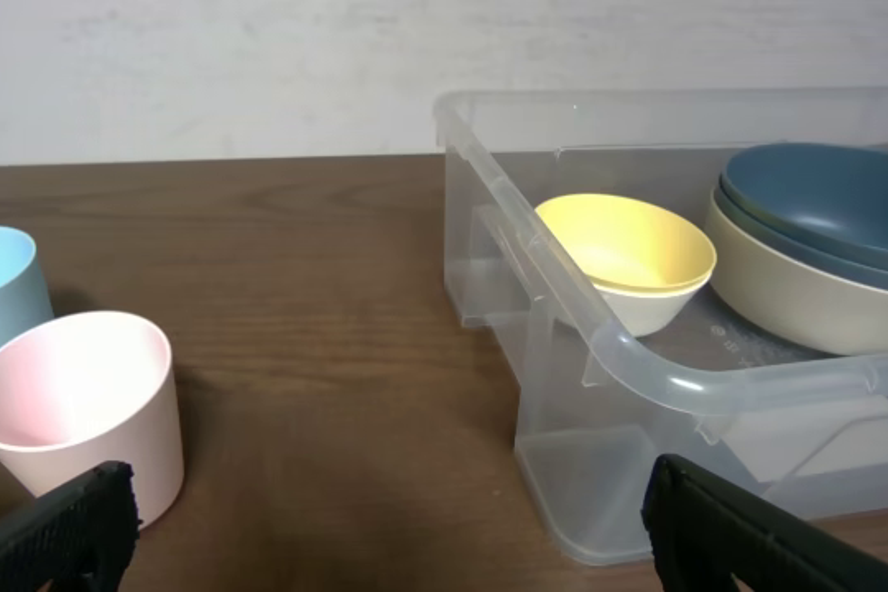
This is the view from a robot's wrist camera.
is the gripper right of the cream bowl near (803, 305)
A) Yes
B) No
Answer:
B
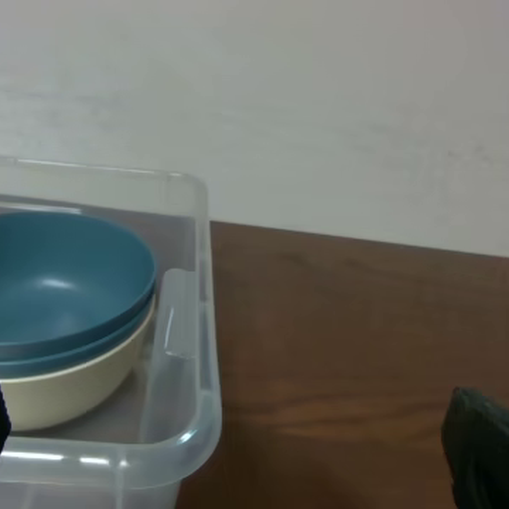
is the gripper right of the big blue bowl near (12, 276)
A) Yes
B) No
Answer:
A
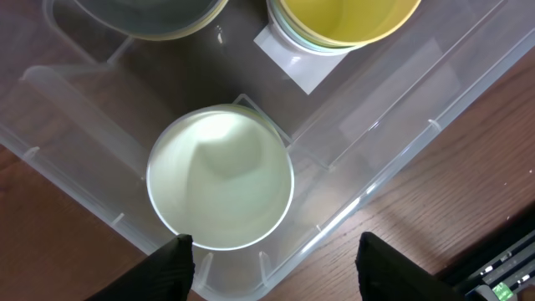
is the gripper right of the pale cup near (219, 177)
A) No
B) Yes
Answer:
B
